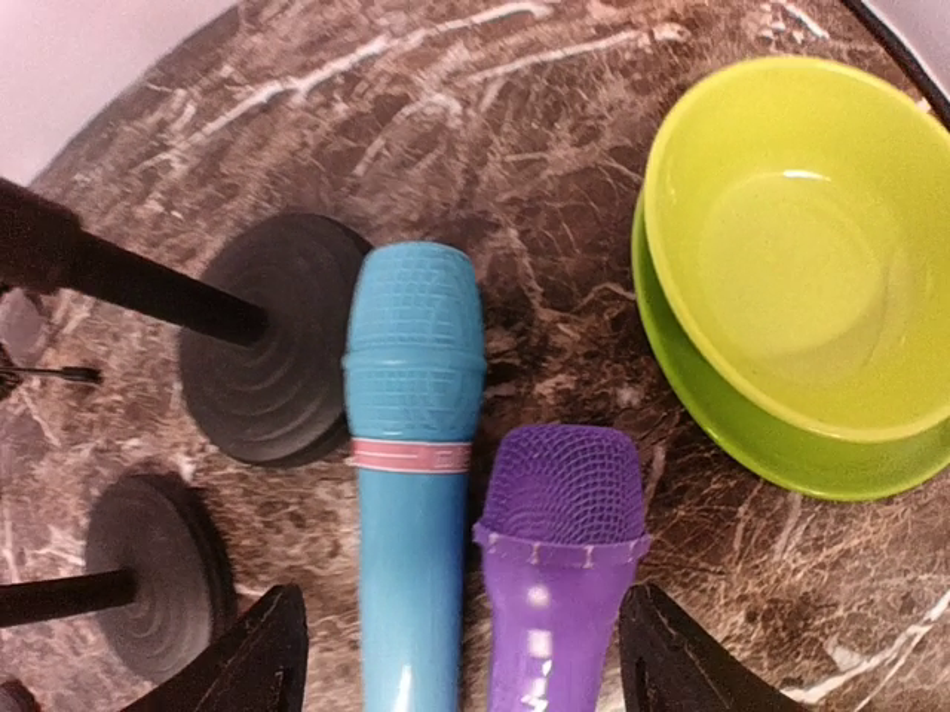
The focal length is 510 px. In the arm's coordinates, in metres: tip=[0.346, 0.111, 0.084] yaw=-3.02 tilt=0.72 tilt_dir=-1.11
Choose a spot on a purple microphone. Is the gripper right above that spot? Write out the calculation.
Purple microphone: at (561, 537)
Spot straight below the gripper: (498, 581)
Offset right in the picture ≈ 0.018 m
Offset up in the picture ≈ 0.012 m
Picture right, in the arm's axes = (cos(yaw), sin(yaw)) = (cos(-3.02), sin(-3.02)) = (-0.993, -0.121)
Picture up, in the arm's axes = (-sin(yaw), cos(yaw)) = (0.121, -0.993)
Move = offset right × picture right + offset up × picture up = 0.018 × (-0.993, -0.121) + 0.012 × (0.121, -0.993) = (-0.016, -0.014) m
Target = tip + move = (0.346, 0.111) + (-0.016, -0.014) = (0.330, 0.097) m
Length of the move = √((-0.016)² + (-0.014)²) = 0.021 m
Lined up (within 0.02 m)? 0.021 ≥ 0.02, so no
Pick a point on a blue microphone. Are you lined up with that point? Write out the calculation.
Blue microphone: at (413, 364)
Spot straight below the gripper: (498, 581)
Offset right in the picture ≈ -0.024 m
Offset up in the picture ≈ 0.059 m
Picture right, in the arm's axes = (cos(yaw), sin(yaw)) = (cos(-3.02), sin(-3.02)) = (-0.993, -0.121)
Picture up, in the arm's axes = (-sin(yaw), cos(yaw)) = (0.121, -0.993)
Move = offset right × picture right + offset up × picture up = -0.024 × (-0.993, -0.121) + 0.059 × (0.121, -0.993) = (0.031, -0.056) m
Target = tip + move = (0.346, 0.111) + (0.031, -0.056) = (0.377, 0.055) m
Length of the move = √(0.031² + (-0.056)²) = 0.064 m
Lined up (within 0.02 m)? 0.064 ≥ 0.02, so no
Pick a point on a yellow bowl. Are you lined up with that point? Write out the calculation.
Yellow bowl: at (796, 189)
Spot straight below the gripper: (498, 581)
Offset right in the picture ≈ 0.104 m
Offset up in the picture ≈ 0.116 m
Picture right, in the arm's axes = (cos(yaw), sin(yaw)) = (cos(-3.02), sin(-3.02)) = (-0.993, -0.121)
Picture up, in the arm's axes = (-sin(yaw), cos(yaw)) = (0.121, -0.993)
Move = offset right × picture right + offset up × picture up = 0.104 × (-0.993, -0.121) + 0.116 × (0.121, -0.993) = (-0.089, -0.128) m
Target = tip + move = (0.346, 0.111) + (-0.089, -0.128) = (0.257, -0.017) m
Length of the move = √((-0.089)² + (-0.128)²) = 0.156 m
Lined up (within 0.02 m)? 0.156 ≥ 0.02, so no
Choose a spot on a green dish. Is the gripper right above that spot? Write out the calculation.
Green dish: at (817, 466)
Spot straight below the gripper: (498, 581)
Offset right in the picture ≈ 0.097 m
Offset up in the picture ≈ 0.024 m
Picture right, in the arm's axes = (cos(yaw), sin(yaw)) = (cos(-3.02), sin(-3.02)) = (-0.993, -0.121)
Picture up, in the arm's axes = (-sin(yaw), cos(yaw)) = (0.121, -0.993)
Move = offset right × picture right + offset up × picture up = 0.097 × (-0.993, -0.121) + 0.024 × (0.121, -0.993) = (-0.093, -0.036) m
Target = tip + move = (0.346, 0.111) + (-0.093, -0.036) = (0.253, 0.075) m
Length of the move = √((-0.093)² + (-0.036)²) = 0.100 m
Lined up (within 0.02 m)? 0.100 ≥ 0.02, so no
